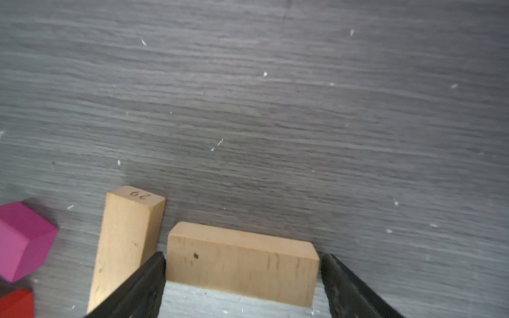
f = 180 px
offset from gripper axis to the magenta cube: 12 cm to the left, then 1 cm up
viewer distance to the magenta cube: 10 cm
